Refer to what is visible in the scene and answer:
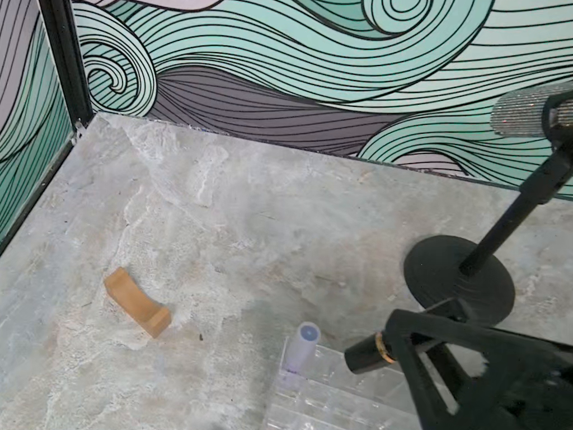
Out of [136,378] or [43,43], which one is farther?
[43,43]

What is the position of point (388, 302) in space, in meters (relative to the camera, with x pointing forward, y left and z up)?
(0.445, -0.106, -0.093)

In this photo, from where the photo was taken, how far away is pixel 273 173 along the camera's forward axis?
0.544 metres

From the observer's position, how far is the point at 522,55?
0.538m

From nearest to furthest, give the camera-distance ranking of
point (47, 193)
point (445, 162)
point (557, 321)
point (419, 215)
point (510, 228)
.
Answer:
1. point (510, 228)
2. point (47, 193)
3. point (557, 321)
4. point (419, 215)
5. point (445, 162)

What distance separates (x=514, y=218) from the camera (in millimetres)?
407

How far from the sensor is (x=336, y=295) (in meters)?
0.436

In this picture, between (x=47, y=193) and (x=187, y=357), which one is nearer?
(x=187, y=357)

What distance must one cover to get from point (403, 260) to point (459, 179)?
0.583ft

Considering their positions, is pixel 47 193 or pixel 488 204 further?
pixel 488 204

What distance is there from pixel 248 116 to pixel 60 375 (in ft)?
1.393

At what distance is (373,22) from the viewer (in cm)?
51.3

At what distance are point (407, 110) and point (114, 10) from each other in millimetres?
411

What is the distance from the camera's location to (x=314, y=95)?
57.2 cm

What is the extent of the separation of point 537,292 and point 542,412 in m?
0.394

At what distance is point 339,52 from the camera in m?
0.534

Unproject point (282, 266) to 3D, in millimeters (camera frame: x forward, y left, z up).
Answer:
(445, 8, -58)

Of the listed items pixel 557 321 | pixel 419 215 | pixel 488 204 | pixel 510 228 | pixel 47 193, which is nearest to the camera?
pixel 510 228

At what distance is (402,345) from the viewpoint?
212mm

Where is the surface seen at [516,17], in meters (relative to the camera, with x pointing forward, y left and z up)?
(0.512, -0.237, 0.195)

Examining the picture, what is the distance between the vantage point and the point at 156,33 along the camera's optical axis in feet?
1.691

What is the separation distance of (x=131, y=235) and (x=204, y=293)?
0.116 metres

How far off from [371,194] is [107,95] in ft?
1.379
